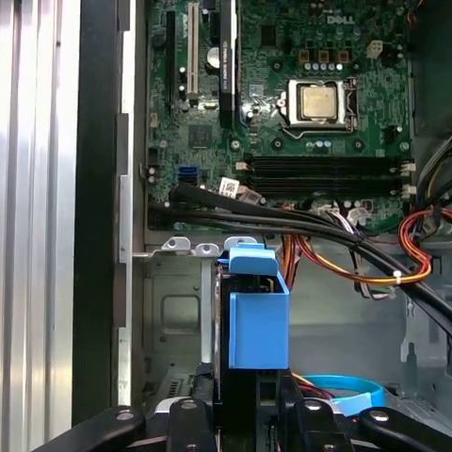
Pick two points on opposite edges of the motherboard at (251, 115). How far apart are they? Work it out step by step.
Physical size ≈ 24.1 cm
Edge pixels: (149, 115), (409, 115)
Apparent size = 409 - 149 = 260 px
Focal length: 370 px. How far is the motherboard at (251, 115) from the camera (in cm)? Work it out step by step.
Depth = focal length * physical size / apparent size = 370 * 24.1 / 260 = 34.3 cm
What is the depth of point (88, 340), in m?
0.176
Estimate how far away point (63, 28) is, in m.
0.364
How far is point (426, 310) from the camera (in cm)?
25.1
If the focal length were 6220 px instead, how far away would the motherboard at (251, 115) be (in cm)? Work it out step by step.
Depth = focal length * physical size / apparent size = 6220 * 24.1 / 260 = 576.5 cm
